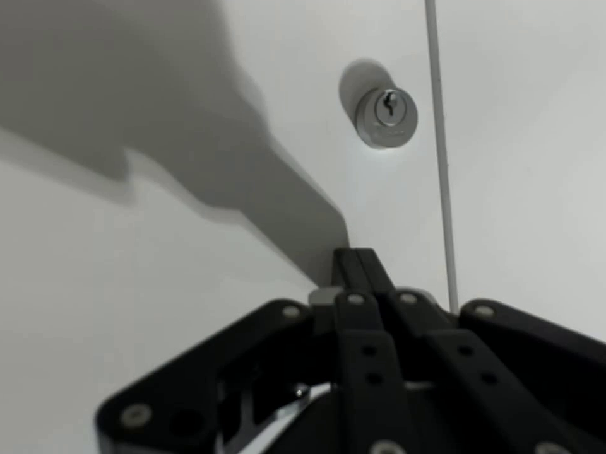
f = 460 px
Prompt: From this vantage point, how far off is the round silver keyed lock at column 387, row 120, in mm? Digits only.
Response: 179

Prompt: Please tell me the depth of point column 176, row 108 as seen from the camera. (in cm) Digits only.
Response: 16.3

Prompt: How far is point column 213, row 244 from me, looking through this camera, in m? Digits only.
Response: 0.174

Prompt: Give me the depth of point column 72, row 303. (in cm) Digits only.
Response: 16.0

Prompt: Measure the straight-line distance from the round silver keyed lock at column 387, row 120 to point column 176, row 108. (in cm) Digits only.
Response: 7.9

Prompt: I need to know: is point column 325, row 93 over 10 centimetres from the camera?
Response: Yes

